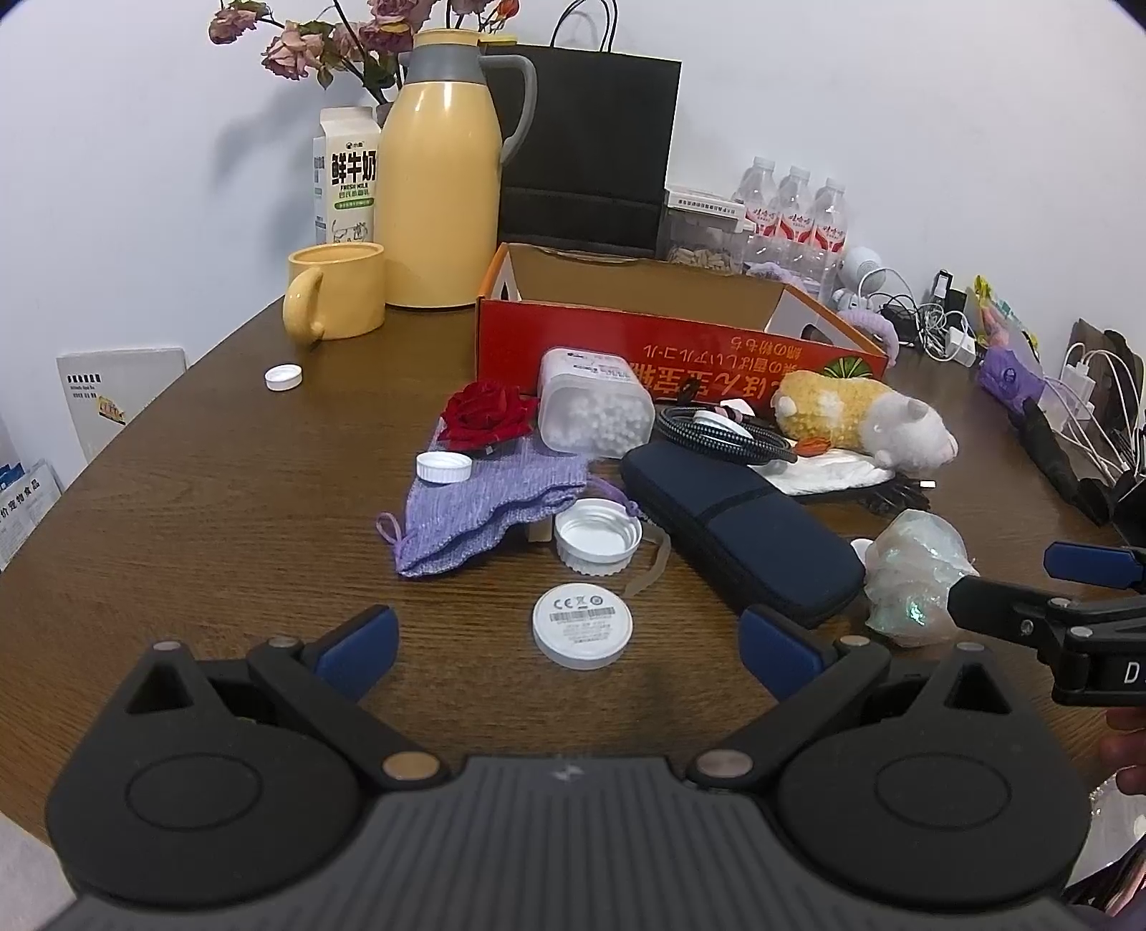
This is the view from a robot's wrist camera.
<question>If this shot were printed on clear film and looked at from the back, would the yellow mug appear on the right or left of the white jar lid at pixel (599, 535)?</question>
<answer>right</answer>
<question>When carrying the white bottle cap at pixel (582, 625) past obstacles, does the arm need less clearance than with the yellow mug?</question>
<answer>yes</answer>
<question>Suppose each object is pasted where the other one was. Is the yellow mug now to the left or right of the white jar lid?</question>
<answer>right</answer>
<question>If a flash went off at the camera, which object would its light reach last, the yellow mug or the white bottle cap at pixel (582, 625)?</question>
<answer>the yellow mug</answer>
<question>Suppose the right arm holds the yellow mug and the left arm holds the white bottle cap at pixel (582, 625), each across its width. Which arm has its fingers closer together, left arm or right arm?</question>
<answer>left arm</answer>
